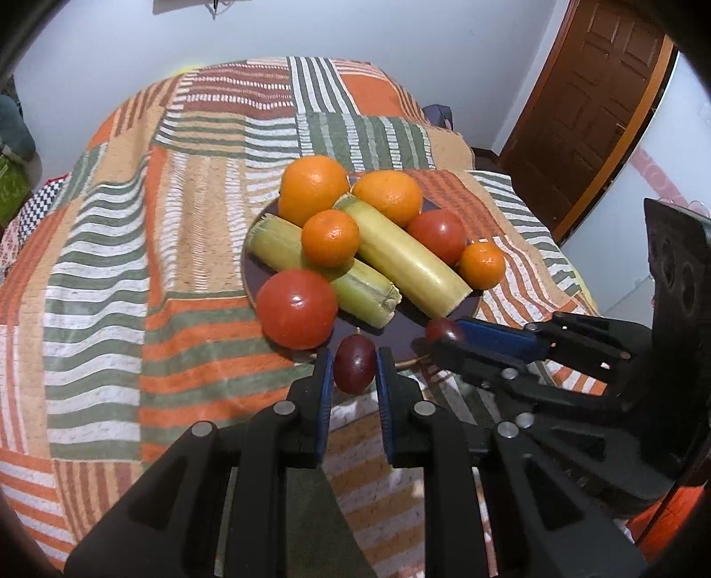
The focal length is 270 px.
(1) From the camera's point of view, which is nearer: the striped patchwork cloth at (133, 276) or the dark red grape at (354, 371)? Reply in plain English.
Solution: The dark red grape is nearer the lens.
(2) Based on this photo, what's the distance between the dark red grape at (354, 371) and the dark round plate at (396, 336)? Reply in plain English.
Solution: Roughly 0.072 meters in a straight line.
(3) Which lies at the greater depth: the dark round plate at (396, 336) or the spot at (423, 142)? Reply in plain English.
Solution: The spot at (423, 142) lies farther out.
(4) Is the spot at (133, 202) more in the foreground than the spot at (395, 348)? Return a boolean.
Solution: False
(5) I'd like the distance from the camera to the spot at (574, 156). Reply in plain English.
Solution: I'd estimate 1.224 meters.
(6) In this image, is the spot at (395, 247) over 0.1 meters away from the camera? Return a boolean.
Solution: True
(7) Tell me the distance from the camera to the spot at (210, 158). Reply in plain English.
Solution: I'd estimate 0.255 meters.
